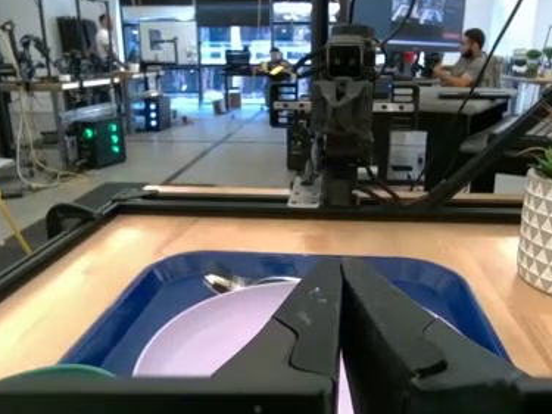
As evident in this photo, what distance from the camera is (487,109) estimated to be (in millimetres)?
1093

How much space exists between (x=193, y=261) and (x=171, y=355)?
0.664 feet

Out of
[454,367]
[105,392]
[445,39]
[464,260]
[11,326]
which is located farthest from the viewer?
[445,39]

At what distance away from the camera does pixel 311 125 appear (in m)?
0.594

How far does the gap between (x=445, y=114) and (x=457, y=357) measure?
1.051m

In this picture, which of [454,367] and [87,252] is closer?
[454,367]

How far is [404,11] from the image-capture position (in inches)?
49.62

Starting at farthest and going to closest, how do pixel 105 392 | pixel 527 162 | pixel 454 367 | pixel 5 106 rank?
pixel 5 106 → pixel 527 162 → pixel 454 367 → pixel 105 392

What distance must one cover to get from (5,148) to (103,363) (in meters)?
4.645

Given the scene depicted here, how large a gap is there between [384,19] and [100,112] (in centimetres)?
421.6

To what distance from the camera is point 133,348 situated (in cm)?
43.1

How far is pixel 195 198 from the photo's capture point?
2.751 feet

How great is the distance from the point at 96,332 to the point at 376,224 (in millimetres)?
455

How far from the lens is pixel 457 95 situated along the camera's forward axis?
45.25 inches

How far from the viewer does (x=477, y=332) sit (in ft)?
1.358

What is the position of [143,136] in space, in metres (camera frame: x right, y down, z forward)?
(-1.630, -0.875, 5.956)

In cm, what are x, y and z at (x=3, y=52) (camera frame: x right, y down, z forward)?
(-221.0, -125.7, 393.1)

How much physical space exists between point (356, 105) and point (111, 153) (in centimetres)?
455.3

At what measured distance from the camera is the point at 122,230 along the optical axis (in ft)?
2.384

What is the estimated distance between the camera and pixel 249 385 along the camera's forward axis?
3.6 cm

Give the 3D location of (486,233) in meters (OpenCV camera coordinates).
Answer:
(0.313, 0.039, 0.693)

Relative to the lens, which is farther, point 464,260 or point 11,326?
point 464,260

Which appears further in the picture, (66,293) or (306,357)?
(66,293)
